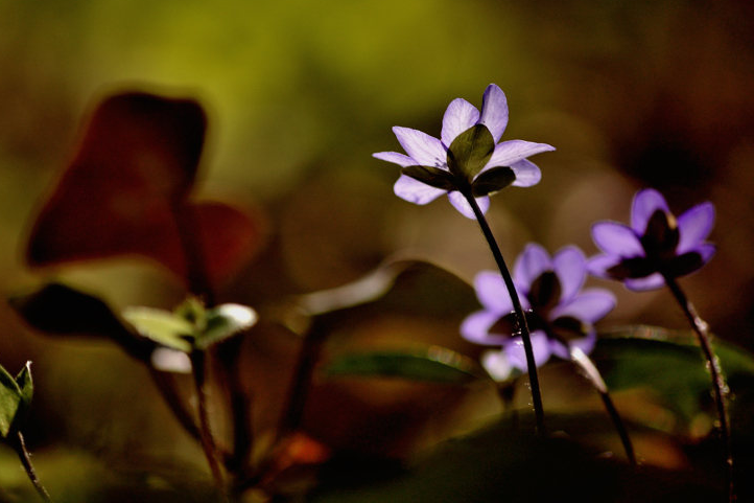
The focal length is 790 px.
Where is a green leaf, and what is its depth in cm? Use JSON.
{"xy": [399, 293], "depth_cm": 13.4}
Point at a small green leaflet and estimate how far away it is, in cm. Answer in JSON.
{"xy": [408, 365], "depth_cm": 12.7}
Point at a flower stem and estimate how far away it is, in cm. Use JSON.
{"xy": [517, 312], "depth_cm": 9.4}
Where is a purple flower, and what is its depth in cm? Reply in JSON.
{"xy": [465, 157], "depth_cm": 10.0}
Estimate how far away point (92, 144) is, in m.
0.149
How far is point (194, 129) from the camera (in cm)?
15.2
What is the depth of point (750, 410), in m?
0.128
